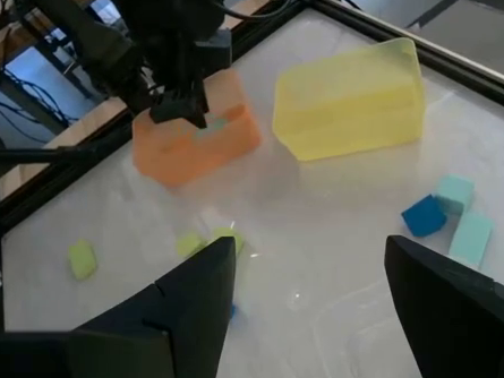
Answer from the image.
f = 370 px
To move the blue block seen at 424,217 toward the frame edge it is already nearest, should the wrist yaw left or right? Left.
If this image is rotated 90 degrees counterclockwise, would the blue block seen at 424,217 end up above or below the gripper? Above.
